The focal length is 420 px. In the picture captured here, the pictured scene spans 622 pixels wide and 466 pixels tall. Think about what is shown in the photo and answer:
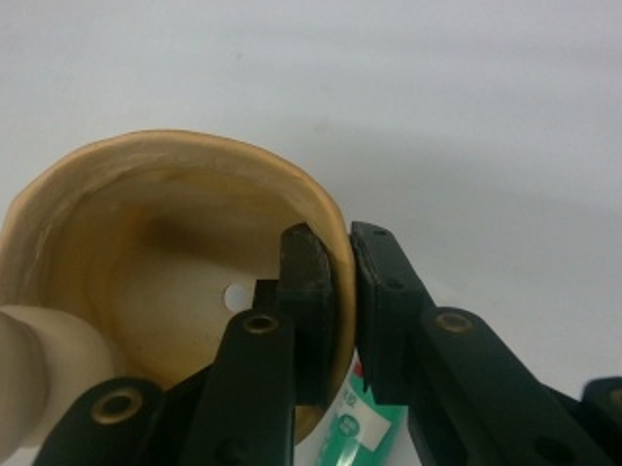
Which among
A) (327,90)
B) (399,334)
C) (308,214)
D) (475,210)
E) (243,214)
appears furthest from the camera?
(327,90)

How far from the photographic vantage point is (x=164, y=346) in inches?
5.71

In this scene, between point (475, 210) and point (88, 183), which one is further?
point (475, 210)

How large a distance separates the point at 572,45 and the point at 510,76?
0.086ft

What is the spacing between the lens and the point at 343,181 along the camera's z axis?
7.71 inches

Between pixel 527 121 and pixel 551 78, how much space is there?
2.0 cm

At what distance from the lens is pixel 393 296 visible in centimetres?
7.6

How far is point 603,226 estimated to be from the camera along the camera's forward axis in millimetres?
165

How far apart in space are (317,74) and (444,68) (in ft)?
0.19

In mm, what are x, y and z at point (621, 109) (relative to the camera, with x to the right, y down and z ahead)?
(122, -49, 170)

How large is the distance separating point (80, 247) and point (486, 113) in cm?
16.7

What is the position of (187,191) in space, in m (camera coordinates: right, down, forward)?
(-0.038, -0.013, 0.129)

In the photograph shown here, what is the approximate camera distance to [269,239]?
0.14 metres

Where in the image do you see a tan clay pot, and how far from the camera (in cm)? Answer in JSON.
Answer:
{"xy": [148, 263], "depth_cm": 14.4}

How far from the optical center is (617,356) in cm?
15.8

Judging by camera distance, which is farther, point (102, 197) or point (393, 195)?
point (393, 195)

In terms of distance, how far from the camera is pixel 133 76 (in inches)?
9.40

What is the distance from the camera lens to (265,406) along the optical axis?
54 millimetres
